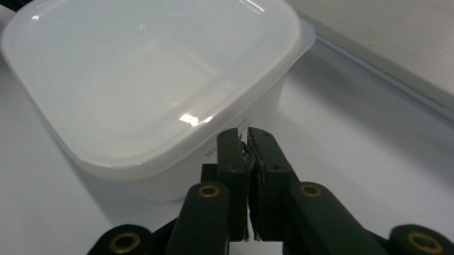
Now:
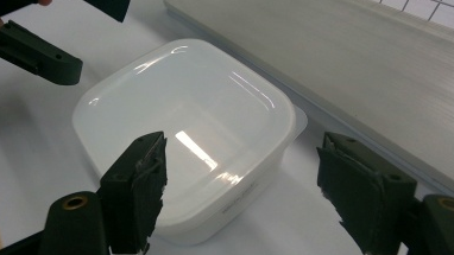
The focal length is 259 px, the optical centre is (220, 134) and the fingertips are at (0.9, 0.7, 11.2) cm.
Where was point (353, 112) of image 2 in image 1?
[365, 42]
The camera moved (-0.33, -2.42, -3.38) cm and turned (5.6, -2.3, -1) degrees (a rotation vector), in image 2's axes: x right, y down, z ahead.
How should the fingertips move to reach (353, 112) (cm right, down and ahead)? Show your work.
In image 1: (365, 42)
Lens distortion: small
Corrected for the turn = (365, 42) rotated by (-5.6, 2.3, 1) degrees = (376, 70)
Parallax in y = 70 - 112 = -42 px
Pixels from centre = 70 - 134 = -64 px
Depth = (focal length * move down - pixels from centre * move ahead) / parallax = (259 * (-2.42) - (-64) * (-3.38)) / (-42) = (-626.78 - 216.32) / (-42) = -843.1 / (-42) = 20.1 cm
Right of the camera = (x - centre x) * depth / focal length = (353 - 220) * 20.1 / 259 = 10.3 cm
Down from the camera = (y - centre y) * depth / focal length = (112 - 134) * 20.1 / 259 = -1.7 cm
From the fingertips = (right, down, depth) - fingertips = (10.3, -1.7, 20.1) - (0.9, 0.7, 11.2) = (9.4, -2.4, 8.9) cm
Would closing now pinch that exact spot? no
